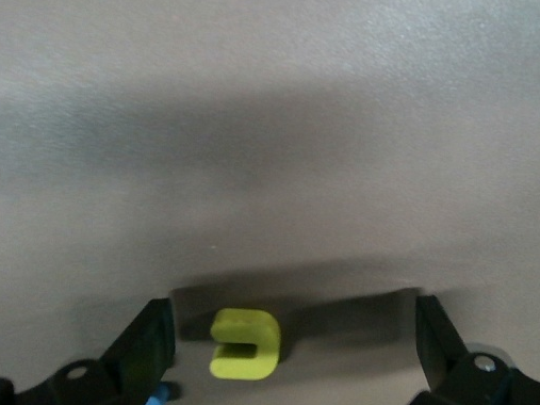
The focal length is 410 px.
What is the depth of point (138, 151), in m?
0.138
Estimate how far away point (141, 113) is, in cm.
13.6
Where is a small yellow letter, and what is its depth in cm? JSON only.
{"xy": [245, 342], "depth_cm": 14.4}
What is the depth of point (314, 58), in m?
0.134
